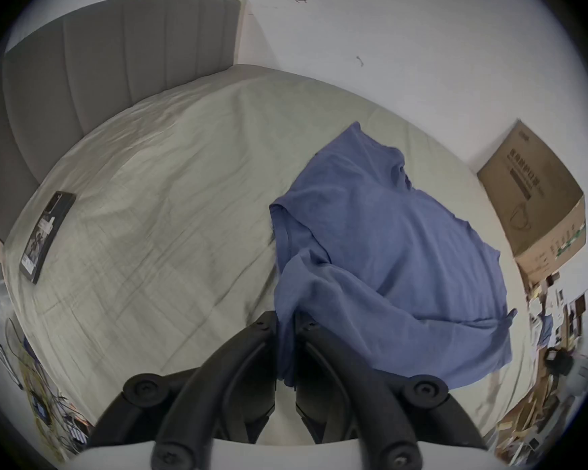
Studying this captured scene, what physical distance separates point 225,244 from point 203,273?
3.9 centimetres

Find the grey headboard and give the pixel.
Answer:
(102, 59)

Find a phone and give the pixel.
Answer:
[46, 229]

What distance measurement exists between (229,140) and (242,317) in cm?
27.4

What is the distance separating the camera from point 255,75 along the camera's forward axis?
1.829 feet

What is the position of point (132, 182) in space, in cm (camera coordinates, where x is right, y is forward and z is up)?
(-22.8, 20.1, 7.4)

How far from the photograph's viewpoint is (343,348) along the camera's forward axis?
7.0 cm

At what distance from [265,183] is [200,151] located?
124 mm

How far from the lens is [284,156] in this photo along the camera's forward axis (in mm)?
295

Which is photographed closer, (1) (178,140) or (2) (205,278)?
(2) (205,278)

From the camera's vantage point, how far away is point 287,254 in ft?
0.662

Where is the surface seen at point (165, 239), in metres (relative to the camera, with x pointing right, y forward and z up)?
(-0.139, 0.178, -0.006)

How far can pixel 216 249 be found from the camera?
0.188 m

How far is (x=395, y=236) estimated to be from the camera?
0.254m

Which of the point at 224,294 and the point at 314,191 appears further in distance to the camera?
the point at 314,191

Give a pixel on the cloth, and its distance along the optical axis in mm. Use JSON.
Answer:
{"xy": [383, 252], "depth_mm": 234}

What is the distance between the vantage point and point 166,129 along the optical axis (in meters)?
0.272

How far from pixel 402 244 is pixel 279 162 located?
0.222m

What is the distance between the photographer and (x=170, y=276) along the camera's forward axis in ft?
0.525

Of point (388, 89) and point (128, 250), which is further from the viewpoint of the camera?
point (388, 89)
